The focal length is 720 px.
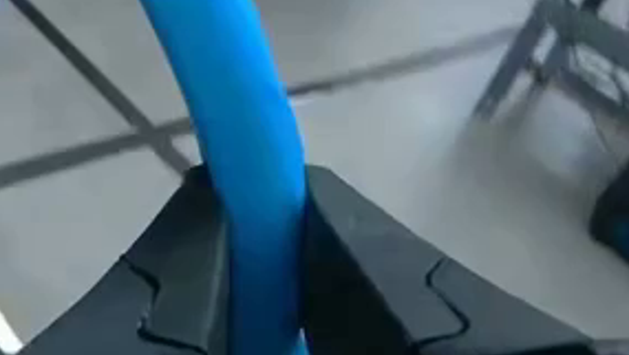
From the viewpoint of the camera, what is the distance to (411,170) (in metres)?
2.485

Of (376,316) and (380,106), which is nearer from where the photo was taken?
(376,316)

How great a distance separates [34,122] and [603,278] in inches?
70.78

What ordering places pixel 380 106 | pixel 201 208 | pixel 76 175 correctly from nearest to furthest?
pixel 201 208, pixel 76 175, pixel 380 106

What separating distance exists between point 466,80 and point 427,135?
610 millimetres

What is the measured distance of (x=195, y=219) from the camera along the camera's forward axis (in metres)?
0.086

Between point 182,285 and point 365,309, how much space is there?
0.75 inches

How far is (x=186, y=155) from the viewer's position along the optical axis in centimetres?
208.4

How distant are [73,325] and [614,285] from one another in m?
2.573

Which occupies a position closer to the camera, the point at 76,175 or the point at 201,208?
the point at 201,208

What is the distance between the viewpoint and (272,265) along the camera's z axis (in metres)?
0.094

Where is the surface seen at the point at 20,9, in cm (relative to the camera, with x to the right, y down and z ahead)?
(-101.0, -57.2, 232.1)

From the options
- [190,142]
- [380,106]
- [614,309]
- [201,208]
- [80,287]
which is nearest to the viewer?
[201,208]

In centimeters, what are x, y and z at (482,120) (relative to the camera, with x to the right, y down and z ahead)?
(64.7, -23.4, 295.8)

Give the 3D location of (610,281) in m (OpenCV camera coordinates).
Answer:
(0.898, 0.309, 2.440)

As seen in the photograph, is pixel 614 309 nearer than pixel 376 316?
No

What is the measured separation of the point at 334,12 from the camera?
323.1 cm

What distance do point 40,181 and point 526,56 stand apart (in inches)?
76.04

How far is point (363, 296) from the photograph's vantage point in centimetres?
7.7

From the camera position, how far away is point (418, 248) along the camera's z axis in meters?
0.082

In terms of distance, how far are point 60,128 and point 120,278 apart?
2015 mm

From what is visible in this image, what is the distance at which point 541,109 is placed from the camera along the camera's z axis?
323.4 cm

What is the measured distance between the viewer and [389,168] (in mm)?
2443
